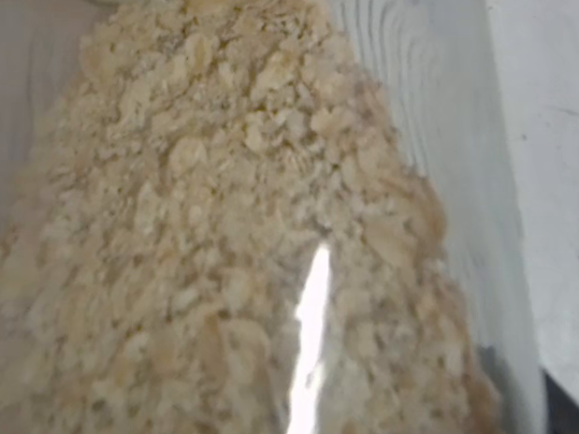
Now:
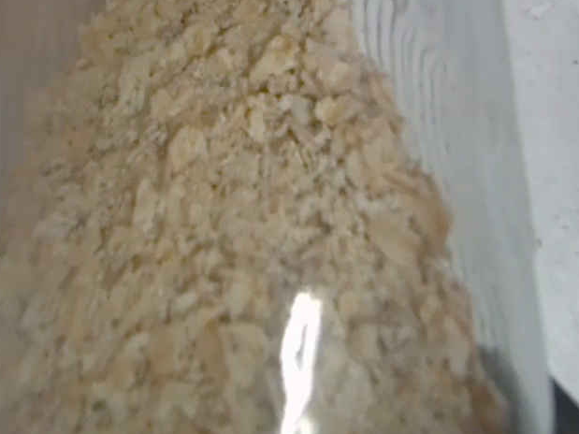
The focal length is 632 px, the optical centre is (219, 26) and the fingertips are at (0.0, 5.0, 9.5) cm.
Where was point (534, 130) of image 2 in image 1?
[516, 38]
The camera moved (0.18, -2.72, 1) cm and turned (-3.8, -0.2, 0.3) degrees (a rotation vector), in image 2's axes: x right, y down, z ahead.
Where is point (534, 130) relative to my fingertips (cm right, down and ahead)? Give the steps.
Same point in image 1: (516, 38)
Lens distortion: small
Without the rotation = (516, 38) rotated by (3.8, 0.2, -0.3) degrees = (519, -6)
Parallax in y = -6 - 130 = -136 px
Pixels from centre = -6 - 26 = -32 px
Depth = (focal length * move down - pixels from centre * move ahead) / parallax = (632 * (-2.72) - (-32) * 1) / (-136) = (-1719.04 - (-32)) / (-136) = -1687.04 / (-136) = 12.4 cm
Right of the camera = (x - centre x) * depth / focal length = (534 - 219) * 12.4 / 632 = 6.2 cm
Down from the camera = (y - centre y) * depth / focal length = (130 - 26) * 12.4 / 632 = 2.0 cm
Offset = (right, down, depth) - fingertips = (6.2, 2.0, 12.4) - (0.0, 5.0, 9.5) = (6.2, -3.0, 2.9) cm
If I closed now, would that point be between the fingertips? no
